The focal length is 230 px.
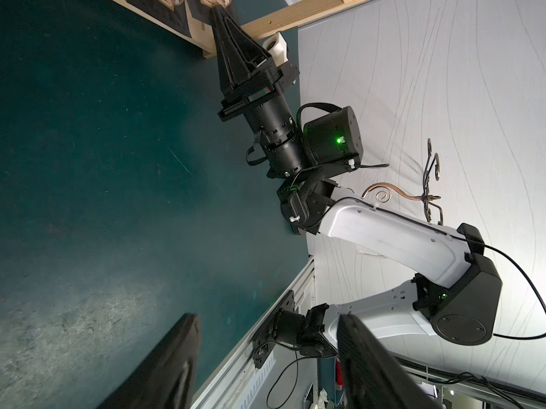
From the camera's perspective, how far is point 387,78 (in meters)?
0.645

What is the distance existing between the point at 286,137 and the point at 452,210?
1.944ft

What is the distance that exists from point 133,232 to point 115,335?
9.9cm

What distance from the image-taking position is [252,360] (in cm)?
47.2

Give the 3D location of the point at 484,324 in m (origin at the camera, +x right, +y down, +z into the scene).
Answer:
(0.250, 0.133, 0.278)

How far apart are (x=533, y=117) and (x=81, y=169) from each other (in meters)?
0.860

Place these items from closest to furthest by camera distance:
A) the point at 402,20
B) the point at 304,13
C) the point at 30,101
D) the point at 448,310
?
the point at 30,101
the point at 304,13
the point at 448,310
the point at 402,20

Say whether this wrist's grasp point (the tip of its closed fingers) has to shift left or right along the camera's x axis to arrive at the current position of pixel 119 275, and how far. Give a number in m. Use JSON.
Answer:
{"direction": "left", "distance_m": 0.160}

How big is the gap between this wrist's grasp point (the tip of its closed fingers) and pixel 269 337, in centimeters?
47.3

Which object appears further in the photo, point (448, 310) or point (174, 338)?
point (448, 310)

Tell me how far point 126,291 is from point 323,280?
2.279 ft

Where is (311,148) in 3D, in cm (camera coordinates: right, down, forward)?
(4.9, -6.6, 28.7)

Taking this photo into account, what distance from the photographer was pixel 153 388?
64 millimetres

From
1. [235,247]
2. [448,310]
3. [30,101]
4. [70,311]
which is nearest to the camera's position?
[30,101]

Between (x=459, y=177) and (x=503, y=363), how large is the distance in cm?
48.4

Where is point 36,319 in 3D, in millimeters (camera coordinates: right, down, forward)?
(-190, 87, 184)

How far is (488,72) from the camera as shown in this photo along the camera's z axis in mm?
553

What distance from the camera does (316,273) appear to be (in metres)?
0.837

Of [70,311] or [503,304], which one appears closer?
[70,311]

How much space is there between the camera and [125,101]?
240 mm

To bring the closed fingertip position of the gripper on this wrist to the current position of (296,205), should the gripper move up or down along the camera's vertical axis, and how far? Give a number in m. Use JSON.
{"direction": "up", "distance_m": 0.047}

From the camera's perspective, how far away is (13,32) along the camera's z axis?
6.55 inches

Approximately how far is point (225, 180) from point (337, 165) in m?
0.192

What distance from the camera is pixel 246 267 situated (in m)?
0.449

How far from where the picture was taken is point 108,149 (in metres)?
0.227

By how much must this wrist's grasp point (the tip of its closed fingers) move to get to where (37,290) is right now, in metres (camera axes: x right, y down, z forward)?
(-0.188, 0.017, 0.087)

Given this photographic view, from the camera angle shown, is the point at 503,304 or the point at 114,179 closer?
the point at 114,179
